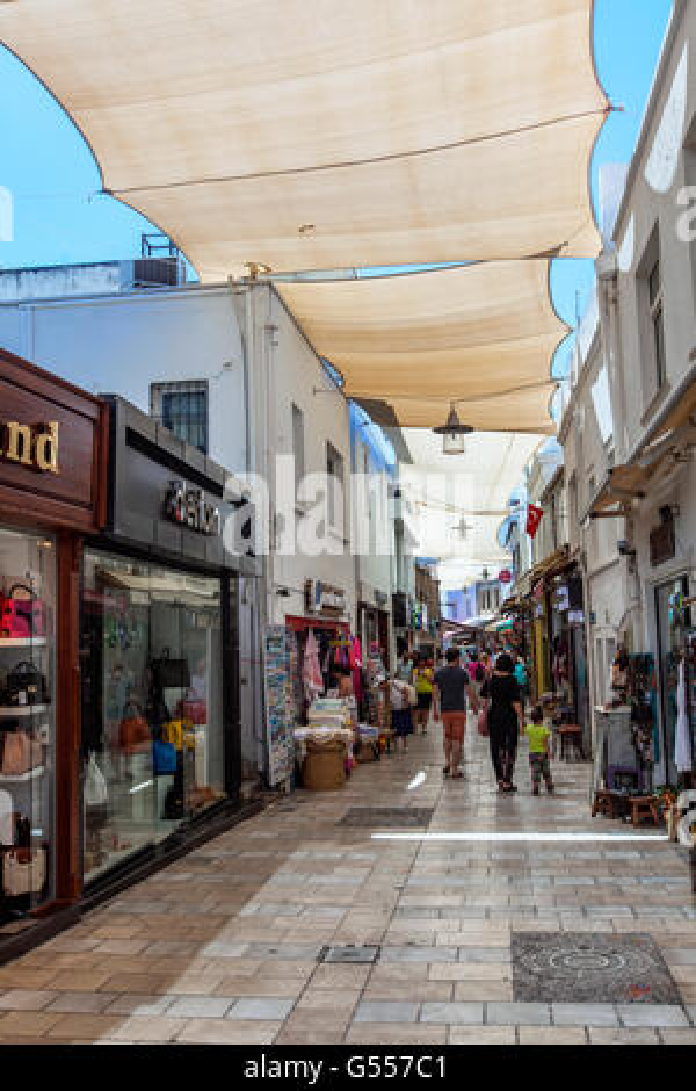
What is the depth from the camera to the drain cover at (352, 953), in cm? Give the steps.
Edges: (318, 954), (380, 954)
Physical size across the view ≈ 36.3 cm
Apparent size = 380 - 318 = 62 px
Focal length ≈ 940 px
Distance = focal length × physical size / apparent size = 940 × 36.3 / 62 = 550.4 cm
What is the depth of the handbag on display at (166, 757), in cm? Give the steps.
Edges: (160, 739), (160, 776)
Physical size across the view ≈ 35.3 cm
Apparent size = 776 - 739 = 37 px
Distance = focal length × physical size / apparent size = 940 × 35.3 / 37 = 896.8 cm
